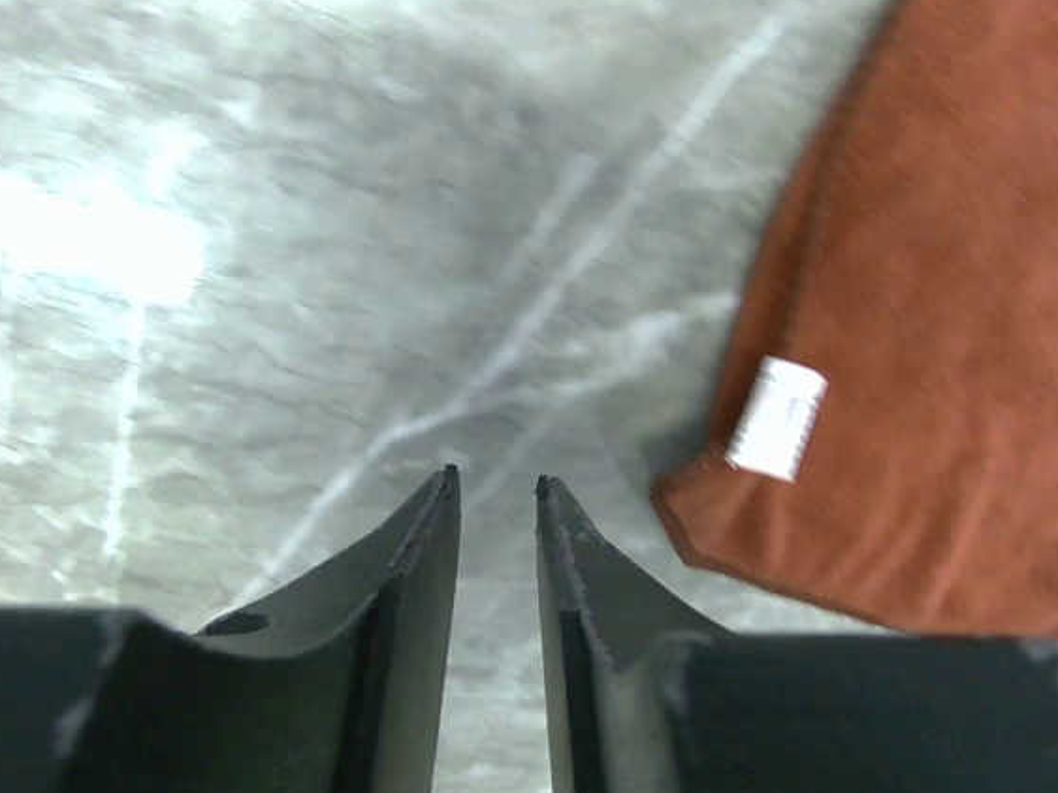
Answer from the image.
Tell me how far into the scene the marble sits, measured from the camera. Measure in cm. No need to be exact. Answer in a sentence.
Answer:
From the lens, the marble is about 15 cm away.
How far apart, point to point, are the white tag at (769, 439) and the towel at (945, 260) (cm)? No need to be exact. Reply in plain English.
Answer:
Straight-line distance, the white tag at (769, 439) to the towel at (945, 260): 8 cm.
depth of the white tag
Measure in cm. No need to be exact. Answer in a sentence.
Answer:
The distance from the camera to the white tag is 16 cm.
